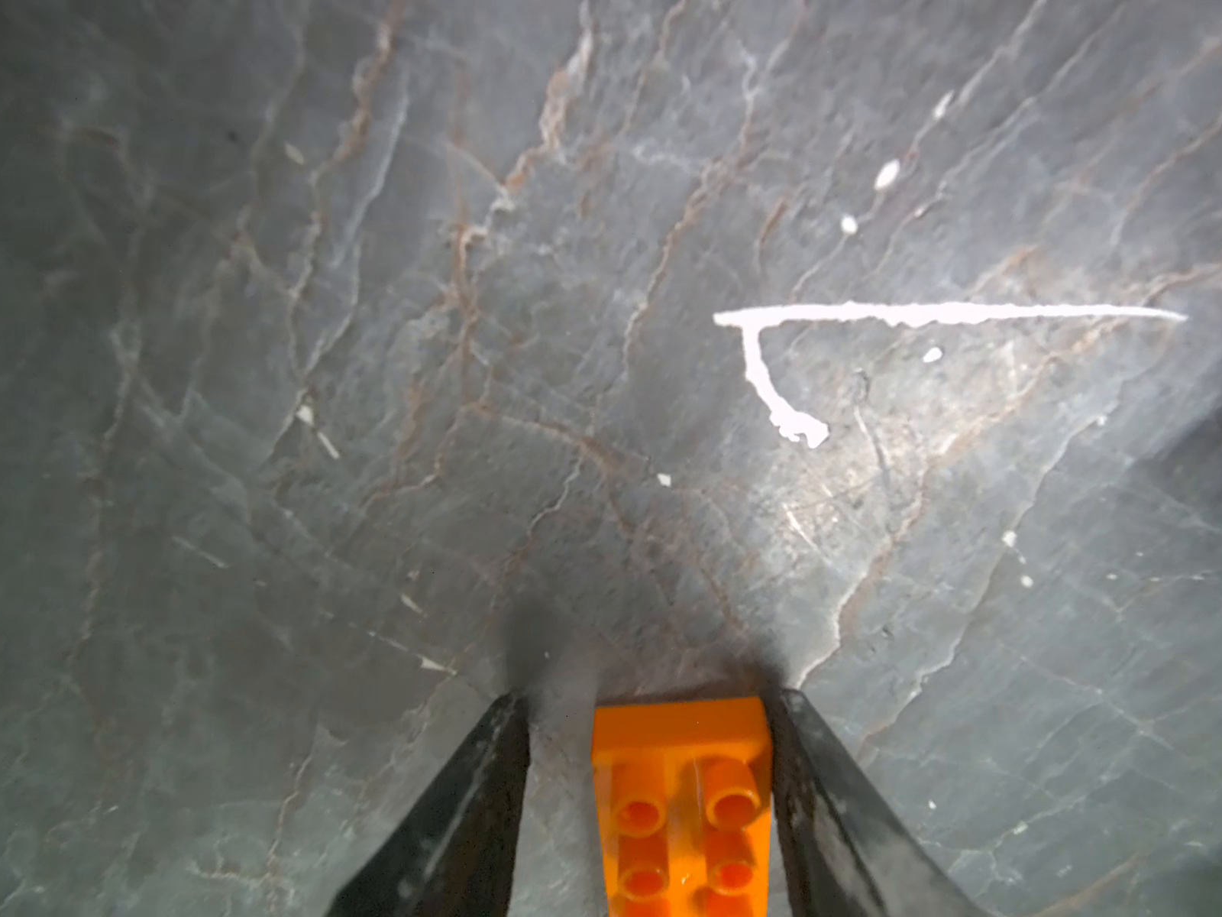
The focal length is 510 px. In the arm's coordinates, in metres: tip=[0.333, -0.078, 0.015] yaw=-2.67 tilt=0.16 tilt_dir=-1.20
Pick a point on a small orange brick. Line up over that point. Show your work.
Small orange brick: at (682, 801)
Spot straight below the gripper: (647, 728)
Error right in the picture ≈ 0.006 m
Error up in the picture ≈ -0.006 m
Picture right, in the arm's axes = (cos(yaw), sin(yaw)) = (cos(-2.67), sin(-2.67)) = (-0.891, -0.454)
Picture up, in the arm's axes = (-sin(yaw), cos(yaw)) = (0.454, -0.891)
Move = error right × picture right + error up × picture up = 0.006 × (-0.891, -0.454) + (-0.006) × (0.454, -0.891) = (-0.008, 0.003) m
Target = tip + move = (0.333, -0.078) + (-0.008, 0.003) = (0.325, -0.075) m
Distance to move = √((-0.008)² + 0.003²) = 0.009 m
Already lined up (within 0.02 m)? 0.009 < 0.02, so yes
